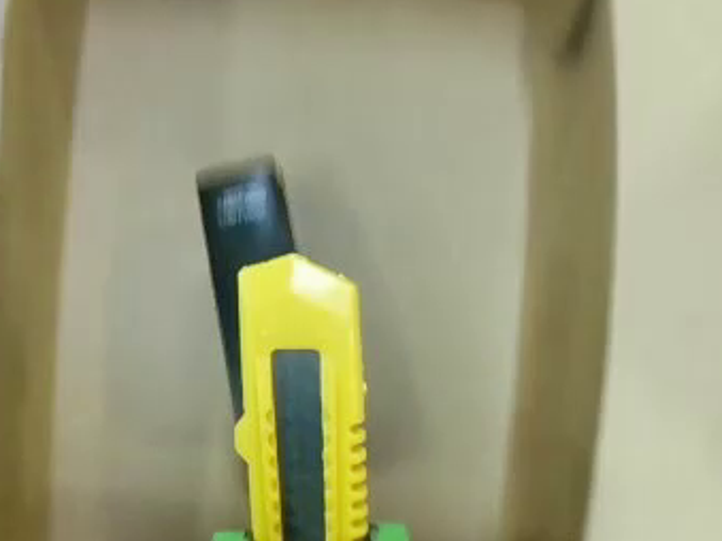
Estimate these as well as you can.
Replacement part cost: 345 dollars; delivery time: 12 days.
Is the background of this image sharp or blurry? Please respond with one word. Blurry
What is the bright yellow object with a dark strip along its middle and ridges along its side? A utility knife
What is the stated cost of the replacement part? 345 dollars
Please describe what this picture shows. The picture shows a yellow utility knife in front of a long black object inside a shallow, tan-sided box, with bits of green visible at the bottom edge.
Is the box floor located at x=139, y=258 nearer than 20 inches to the camera or not? Write 1 for yes and 0 for no. 1
